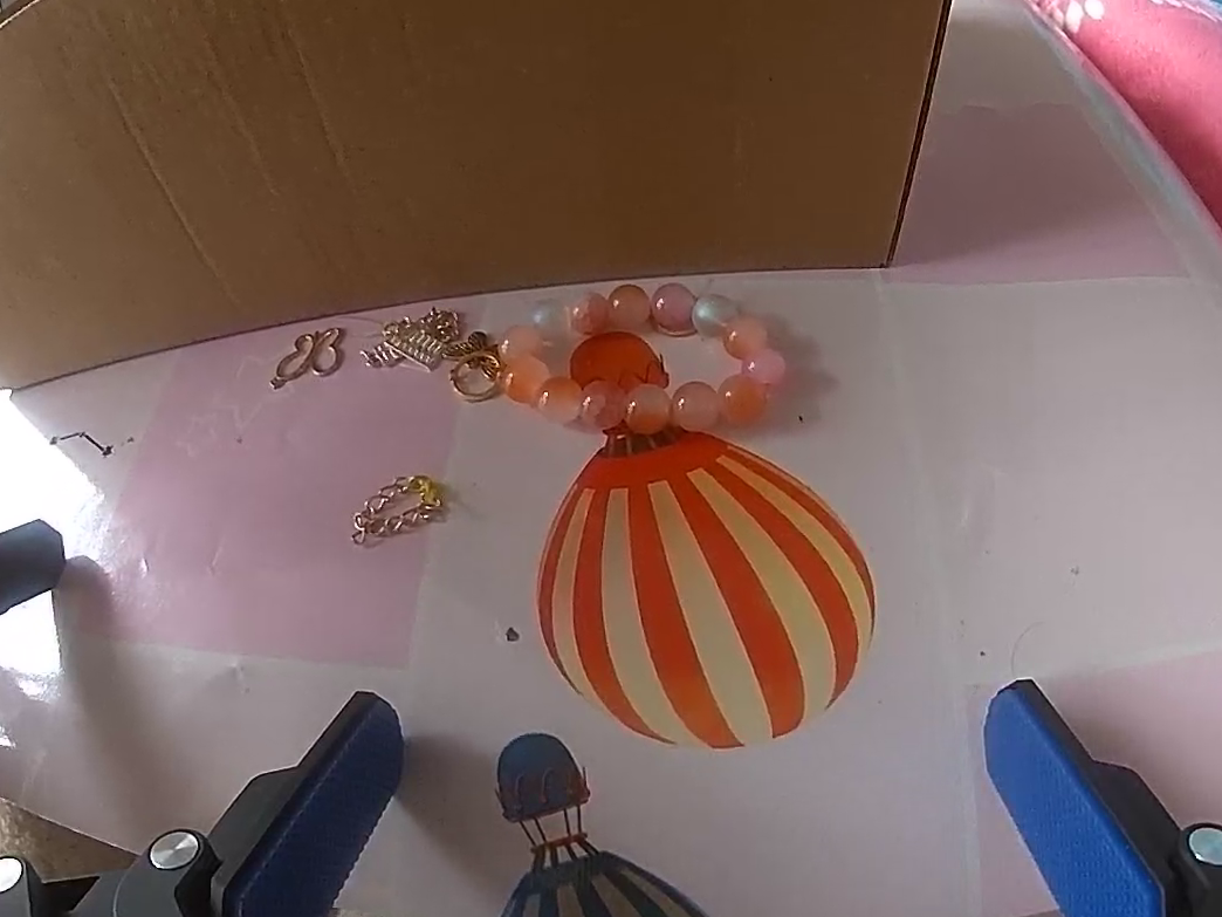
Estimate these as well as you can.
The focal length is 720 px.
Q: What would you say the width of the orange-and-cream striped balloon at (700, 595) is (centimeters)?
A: The physical width of the orange-and-cream striped balloon at (700, 595) comes out to 6.1 centimeters.
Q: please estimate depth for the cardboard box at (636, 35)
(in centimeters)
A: From where the picture was taken, the cardboard box at (636, 35) is about 11.1 centimeters away.
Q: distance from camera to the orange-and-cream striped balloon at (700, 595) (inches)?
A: From the viewpoint of this photo, the orange-and-cream striped balloon at (700, 595) is 4.9 inches away.
